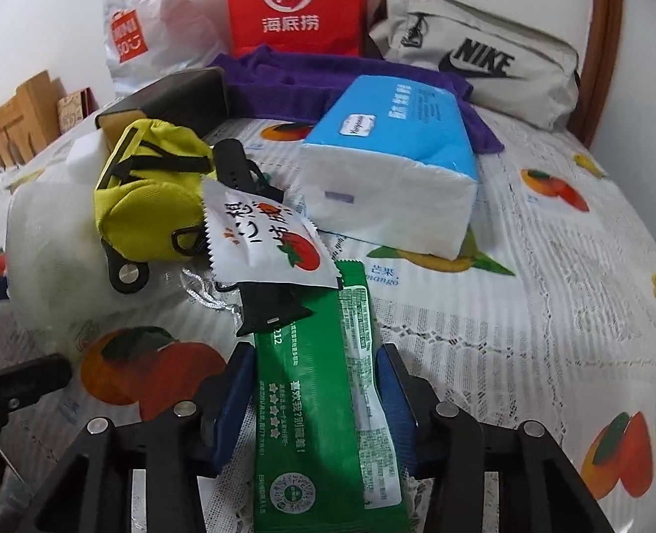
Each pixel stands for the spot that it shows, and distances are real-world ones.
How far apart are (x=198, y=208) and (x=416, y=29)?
0.441 m

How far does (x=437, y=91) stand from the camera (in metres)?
0.199

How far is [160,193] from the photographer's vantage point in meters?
0.116

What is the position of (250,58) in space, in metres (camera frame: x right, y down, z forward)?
(-0.124, -0.348, 0.408)

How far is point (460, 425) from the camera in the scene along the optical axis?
0.222ft

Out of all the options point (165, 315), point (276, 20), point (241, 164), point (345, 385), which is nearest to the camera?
point (345, 385)

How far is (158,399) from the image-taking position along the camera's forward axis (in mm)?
106

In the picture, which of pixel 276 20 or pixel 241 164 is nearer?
pixel 241 164

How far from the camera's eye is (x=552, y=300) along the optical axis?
0.143 meters

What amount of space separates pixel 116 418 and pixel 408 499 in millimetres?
124

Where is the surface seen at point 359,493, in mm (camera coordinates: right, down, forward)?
(12, 78, 84)

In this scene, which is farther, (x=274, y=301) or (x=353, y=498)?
(x=274, y=301)

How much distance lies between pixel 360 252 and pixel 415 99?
0.376ft

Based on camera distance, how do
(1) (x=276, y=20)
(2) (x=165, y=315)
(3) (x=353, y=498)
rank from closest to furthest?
(3) (x=353, y=498) → (2) (x=165, y=315) → (1) (x=276, y=20)

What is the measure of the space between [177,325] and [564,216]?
0.292 meters

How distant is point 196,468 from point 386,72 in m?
0.488

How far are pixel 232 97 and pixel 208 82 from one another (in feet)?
0.139

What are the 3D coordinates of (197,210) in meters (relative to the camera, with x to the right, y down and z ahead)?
(-0.059, -0.026, 0.128)

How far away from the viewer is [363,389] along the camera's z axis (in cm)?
11.1

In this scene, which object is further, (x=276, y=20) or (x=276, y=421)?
(x=276, y=20)

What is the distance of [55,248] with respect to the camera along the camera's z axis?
108 millimetres

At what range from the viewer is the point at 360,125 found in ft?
0.474

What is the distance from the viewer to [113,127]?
0.196 meters
